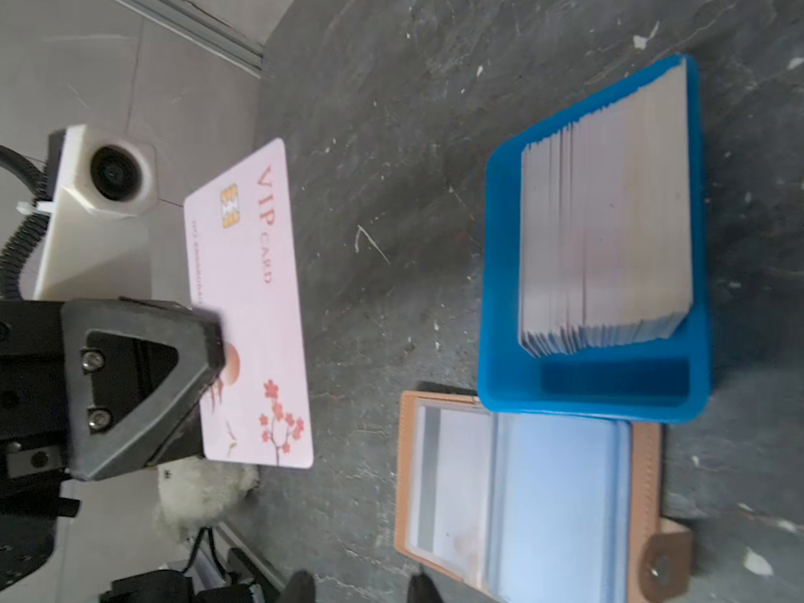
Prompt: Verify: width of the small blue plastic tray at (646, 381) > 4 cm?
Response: yes

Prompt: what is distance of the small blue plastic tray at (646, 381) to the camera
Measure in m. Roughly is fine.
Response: 0.20 m.

